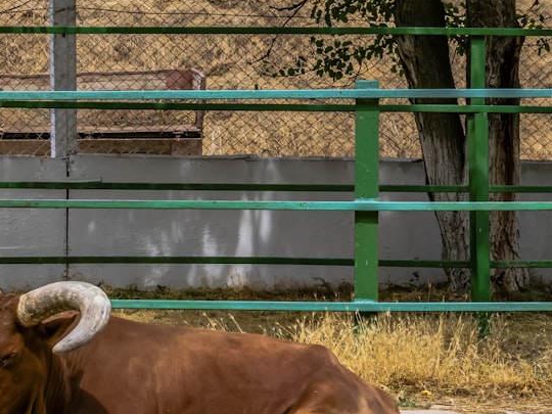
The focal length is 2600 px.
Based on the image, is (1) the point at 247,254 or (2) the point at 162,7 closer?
(1) the point at 247,254

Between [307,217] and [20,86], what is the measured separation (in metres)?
10.5

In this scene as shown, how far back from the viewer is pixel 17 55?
45594 mm

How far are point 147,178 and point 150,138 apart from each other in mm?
6256

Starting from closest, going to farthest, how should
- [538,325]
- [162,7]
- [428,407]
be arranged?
[428,407]
[538,325]
[162,7]

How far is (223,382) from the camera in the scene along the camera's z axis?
10998mm

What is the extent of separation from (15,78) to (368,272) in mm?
13320

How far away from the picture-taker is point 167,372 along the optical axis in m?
11.0

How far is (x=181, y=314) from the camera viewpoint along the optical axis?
20.4m

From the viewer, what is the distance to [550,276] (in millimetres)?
22766

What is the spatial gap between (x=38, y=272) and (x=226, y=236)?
1682 mm

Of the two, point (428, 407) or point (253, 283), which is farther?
point (253, 283)

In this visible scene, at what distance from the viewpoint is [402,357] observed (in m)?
15.0

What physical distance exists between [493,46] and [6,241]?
4.77 m

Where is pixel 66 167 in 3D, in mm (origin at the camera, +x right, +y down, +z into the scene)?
(-1774, -338, 21996)

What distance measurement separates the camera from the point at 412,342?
15.2 m

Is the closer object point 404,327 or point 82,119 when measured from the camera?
point 404,327

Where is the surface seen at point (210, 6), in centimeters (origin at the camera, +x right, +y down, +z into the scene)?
(-137, -415, 5380)

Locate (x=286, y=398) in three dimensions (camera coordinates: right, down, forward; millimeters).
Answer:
(45, 805, 10933)

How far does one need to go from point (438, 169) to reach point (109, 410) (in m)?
10.8

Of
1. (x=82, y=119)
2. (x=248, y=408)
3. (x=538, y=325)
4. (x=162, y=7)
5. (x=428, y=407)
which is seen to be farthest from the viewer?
(x=162, y=7)

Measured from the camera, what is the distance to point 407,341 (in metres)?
15.2

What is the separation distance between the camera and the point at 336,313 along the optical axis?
1969 cm
